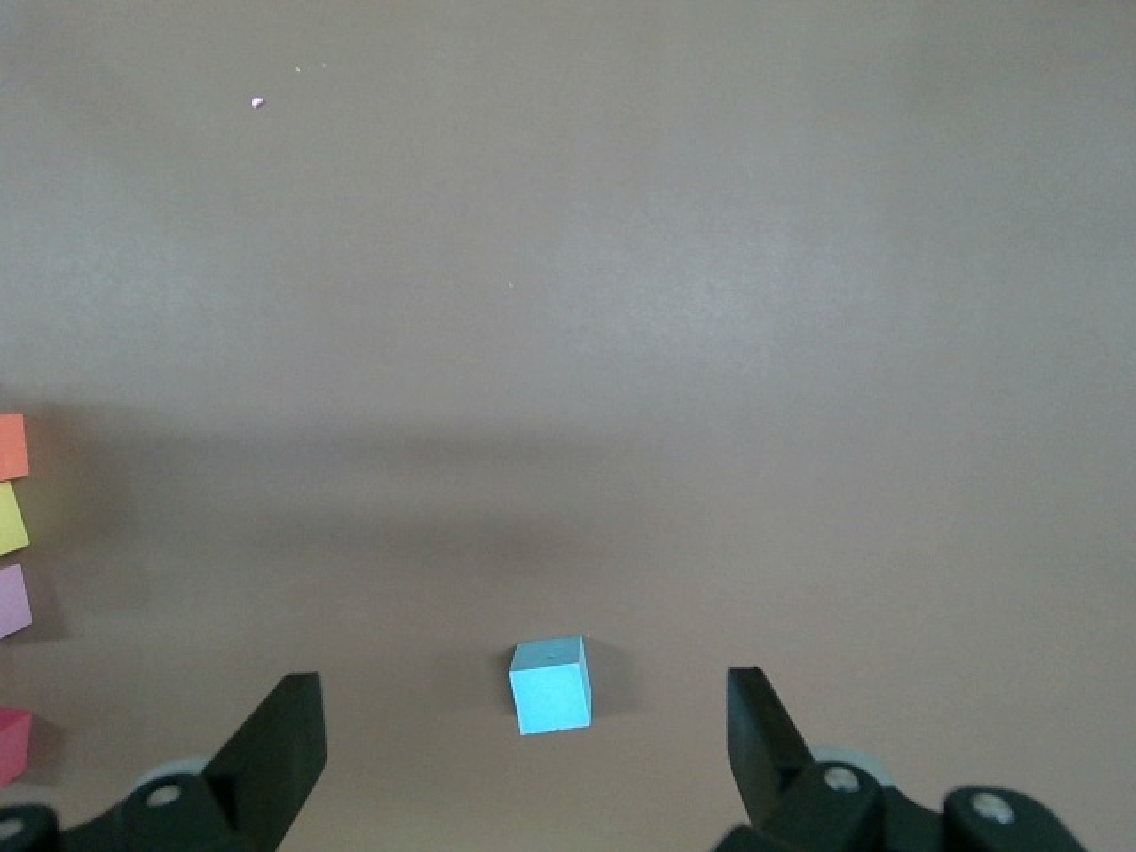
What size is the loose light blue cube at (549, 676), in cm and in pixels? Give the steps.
Real size: about 8.0 cm
Opposite edges: (544, 639), (557, 732)
Apparent size = sqrt((557 - 544)^2 + (732 - 639)^2) = 94 px
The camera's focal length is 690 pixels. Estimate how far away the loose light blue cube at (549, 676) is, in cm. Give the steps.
Distance from the camera = focal length * real size / apparent size = 690 * 8.0 / 94 = 58.7 cm
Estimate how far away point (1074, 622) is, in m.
0.614
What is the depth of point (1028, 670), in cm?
62.1
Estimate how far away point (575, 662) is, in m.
0.587
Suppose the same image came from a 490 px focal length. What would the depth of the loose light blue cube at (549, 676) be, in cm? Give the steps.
Distance from the camera = focal length * real size / apparent size = 490 * 8.0 / 94 = 41.7 cm
